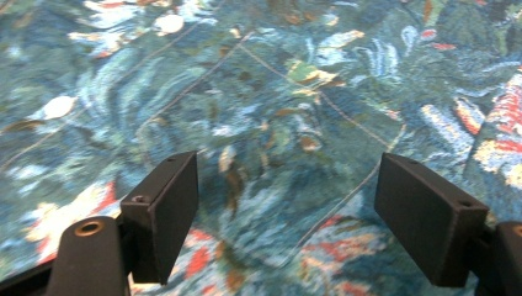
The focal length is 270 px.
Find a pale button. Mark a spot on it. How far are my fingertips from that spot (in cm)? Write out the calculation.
Where the fingertips would meet: pixel (281, 163), depth ≈ 11.2 cm
Pale button: pixel (169, 22), depth ≈ 16.5 cm
Ahead = object depth - fingertip depth = 16.5 - 11.2 = 5.3 cm
Right of the fingertips ≈ -6.5 cm
Down from the fingertips ≈ -8.4 cm
Straight-line distance = √(ahead² + right² + down²) = √(5.3² + (-6.5)² + (-8.4)²) = 11.9 cm
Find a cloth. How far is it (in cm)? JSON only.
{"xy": [277, 123], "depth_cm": 13.1}
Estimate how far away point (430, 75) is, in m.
0.14
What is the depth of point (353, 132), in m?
0.13
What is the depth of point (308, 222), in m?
0.11
